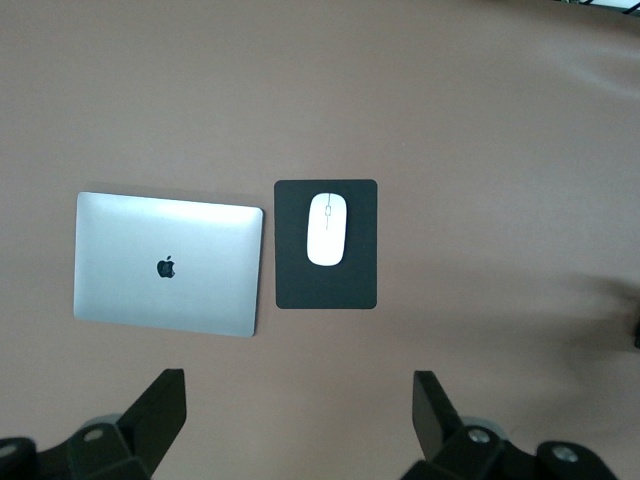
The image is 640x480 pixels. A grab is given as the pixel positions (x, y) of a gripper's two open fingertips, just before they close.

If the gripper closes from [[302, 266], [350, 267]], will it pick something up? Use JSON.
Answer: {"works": false, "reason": "slips"}

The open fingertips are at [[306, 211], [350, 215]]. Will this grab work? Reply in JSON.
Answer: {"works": true}

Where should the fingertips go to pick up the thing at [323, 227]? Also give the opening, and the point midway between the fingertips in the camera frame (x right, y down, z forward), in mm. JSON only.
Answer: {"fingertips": [[302, 227], [351, 230]], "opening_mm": 78, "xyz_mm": [6, -24, 623]}

